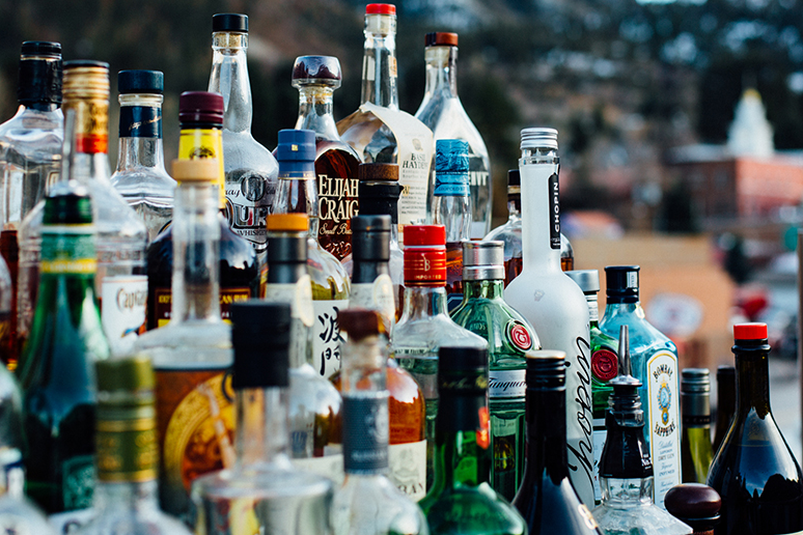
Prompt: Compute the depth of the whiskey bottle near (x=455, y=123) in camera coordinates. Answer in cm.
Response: 143.6 cm

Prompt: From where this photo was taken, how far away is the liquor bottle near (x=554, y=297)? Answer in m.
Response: 1.232 m

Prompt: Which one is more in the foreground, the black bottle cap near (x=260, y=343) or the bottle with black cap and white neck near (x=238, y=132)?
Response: the black bottle cap

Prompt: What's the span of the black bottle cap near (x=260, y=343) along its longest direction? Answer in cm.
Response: 5.4 cm

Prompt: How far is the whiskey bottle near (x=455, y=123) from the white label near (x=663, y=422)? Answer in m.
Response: 0.347 m

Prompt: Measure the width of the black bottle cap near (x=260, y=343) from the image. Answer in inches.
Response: 1.4 in

